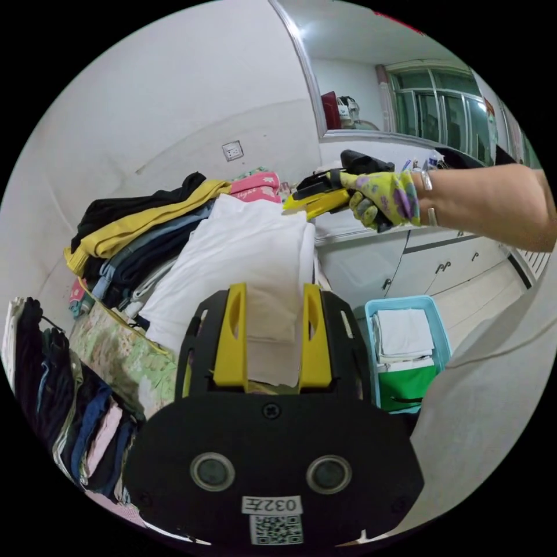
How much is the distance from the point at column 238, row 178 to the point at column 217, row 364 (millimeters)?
1093 mm
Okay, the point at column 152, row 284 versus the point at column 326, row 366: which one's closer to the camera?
the point at column 326, row 366
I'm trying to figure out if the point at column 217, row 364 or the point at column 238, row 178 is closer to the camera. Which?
the point at column 217, row 364
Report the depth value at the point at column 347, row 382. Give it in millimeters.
60 mm
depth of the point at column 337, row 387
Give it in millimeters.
59 mm
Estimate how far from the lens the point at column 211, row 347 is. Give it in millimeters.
73 mm
